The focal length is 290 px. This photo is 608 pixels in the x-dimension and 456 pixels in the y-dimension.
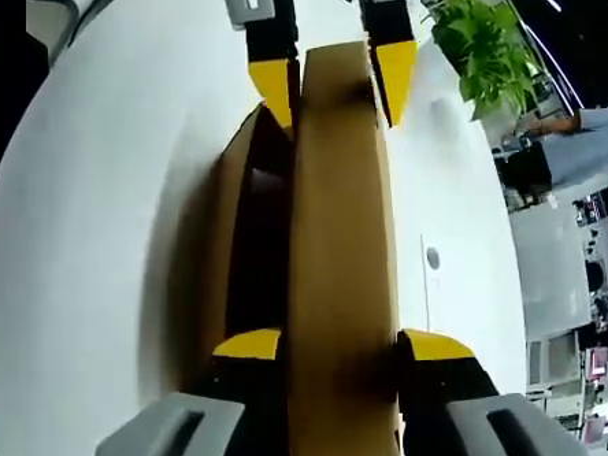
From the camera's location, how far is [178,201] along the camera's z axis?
25.4 centimetres

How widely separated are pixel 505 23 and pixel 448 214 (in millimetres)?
449

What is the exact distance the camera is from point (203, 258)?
0.833ft

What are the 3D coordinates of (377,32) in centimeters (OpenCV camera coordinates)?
(3.6, -9.9, 11.9)

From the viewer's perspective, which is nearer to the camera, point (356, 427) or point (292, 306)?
point (356, 427)

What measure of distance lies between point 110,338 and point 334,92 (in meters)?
0.251

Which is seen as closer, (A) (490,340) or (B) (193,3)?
(B) (193,3)

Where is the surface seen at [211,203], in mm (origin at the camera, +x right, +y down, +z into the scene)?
(-91, -23, 273)

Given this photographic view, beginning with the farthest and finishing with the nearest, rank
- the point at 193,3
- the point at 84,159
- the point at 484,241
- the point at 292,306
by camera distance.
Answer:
the point at 484,241 → the point at 193,3 → the point at 84,159 → the point at 292,306

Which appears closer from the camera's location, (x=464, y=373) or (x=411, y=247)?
(x=464, y=373)

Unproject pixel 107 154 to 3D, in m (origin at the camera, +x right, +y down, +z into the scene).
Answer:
(-0.188, -0.064, 0.220)

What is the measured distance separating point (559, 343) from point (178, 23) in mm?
2751

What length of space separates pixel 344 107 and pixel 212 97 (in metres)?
0.219

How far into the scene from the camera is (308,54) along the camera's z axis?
0.177 metres

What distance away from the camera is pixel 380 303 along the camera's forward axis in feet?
0.341

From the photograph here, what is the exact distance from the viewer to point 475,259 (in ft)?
1.873

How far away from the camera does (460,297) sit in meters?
0.488

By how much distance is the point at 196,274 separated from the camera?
0.247 meters

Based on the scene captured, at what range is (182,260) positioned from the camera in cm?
24.3

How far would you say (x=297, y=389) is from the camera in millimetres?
94

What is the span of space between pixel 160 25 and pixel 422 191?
0.514 meters

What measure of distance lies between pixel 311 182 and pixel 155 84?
10.09 inches

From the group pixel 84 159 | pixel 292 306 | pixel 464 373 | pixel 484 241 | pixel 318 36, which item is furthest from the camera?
pixel 484 241
